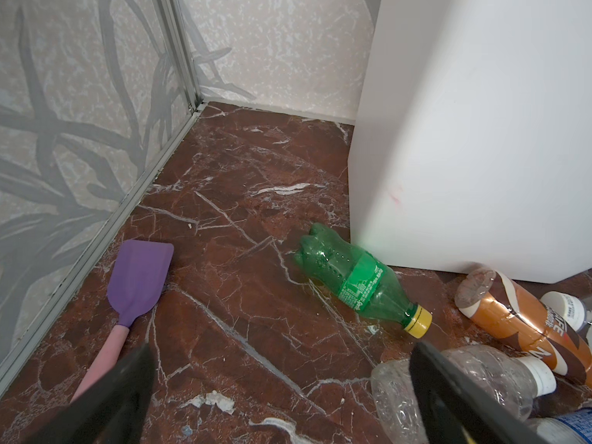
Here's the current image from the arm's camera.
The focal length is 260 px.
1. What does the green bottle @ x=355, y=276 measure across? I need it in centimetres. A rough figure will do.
6
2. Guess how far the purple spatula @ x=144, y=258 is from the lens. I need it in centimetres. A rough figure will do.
34
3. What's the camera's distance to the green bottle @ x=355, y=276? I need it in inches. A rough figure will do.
11
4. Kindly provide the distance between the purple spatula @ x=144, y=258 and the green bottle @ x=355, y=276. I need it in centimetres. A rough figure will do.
26
